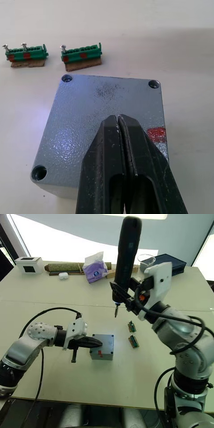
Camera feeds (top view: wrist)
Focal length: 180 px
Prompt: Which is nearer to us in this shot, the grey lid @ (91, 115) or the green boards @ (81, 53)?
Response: The grey lid

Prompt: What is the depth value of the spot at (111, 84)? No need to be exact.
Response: 123 mm

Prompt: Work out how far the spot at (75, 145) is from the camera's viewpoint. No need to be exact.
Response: 97 mm

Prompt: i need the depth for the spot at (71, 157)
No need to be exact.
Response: 93 mm

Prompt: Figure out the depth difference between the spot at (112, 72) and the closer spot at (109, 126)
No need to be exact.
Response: 125 mm

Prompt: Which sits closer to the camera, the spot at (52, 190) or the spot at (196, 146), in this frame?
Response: The spot at (52, 190)

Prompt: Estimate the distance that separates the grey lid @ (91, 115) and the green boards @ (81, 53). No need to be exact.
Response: 118 mm

